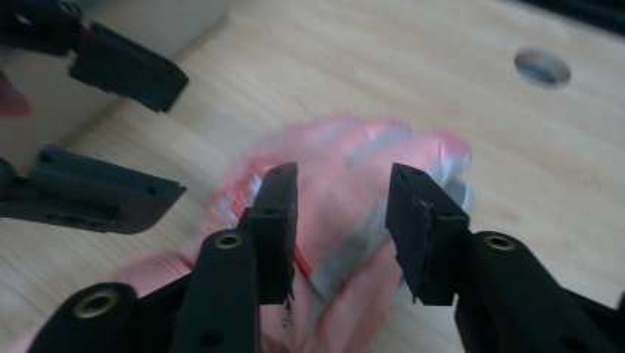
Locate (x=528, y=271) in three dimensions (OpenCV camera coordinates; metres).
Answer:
(0.041, 0.018, 0.060)

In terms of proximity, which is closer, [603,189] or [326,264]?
[326,264]

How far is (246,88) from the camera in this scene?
0.260m

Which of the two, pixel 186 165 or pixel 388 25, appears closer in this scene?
pixel 186 165

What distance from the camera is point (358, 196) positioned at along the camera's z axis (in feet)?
0.348

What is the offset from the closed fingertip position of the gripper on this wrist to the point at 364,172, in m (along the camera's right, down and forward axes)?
(0.010, -0.008, 0.005)

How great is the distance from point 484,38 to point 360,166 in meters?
0.262

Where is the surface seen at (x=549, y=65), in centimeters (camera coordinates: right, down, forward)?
(21.2, -9.9, 28.5)

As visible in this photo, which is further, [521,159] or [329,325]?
[521,159]

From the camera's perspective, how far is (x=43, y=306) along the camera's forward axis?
0.582 ft

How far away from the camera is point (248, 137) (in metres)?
0.237

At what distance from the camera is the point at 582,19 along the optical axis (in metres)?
0.321

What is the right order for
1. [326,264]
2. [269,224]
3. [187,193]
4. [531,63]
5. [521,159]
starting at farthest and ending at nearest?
[531,63] > [521,159] > [187,193] > [326,264] > [269,224]

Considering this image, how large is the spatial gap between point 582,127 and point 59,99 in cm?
39.0

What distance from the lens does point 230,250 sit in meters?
0.066

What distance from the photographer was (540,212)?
0.701ft

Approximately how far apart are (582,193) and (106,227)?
0.923 feet

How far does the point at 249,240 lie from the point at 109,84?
0.109m

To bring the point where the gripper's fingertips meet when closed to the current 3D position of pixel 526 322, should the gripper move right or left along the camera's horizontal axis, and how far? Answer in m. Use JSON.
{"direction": "right", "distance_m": 0.024}

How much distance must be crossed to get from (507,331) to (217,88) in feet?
0.833

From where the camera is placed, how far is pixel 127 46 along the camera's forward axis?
0.128 metres

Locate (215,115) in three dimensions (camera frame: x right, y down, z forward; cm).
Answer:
(-7.4, -4.7, 24.7)

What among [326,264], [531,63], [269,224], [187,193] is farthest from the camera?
[531,63]

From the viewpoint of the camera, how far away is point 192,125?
24.1cm

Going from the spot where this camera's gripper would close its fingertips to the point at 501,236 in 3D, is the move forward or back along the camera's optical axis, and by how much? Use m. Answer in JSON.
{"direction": "back", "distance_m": 0.041}

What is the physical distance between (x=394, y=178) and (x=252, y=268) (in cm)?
5.1

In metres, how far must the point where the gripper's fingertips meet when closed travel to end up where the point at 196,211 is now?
0.128
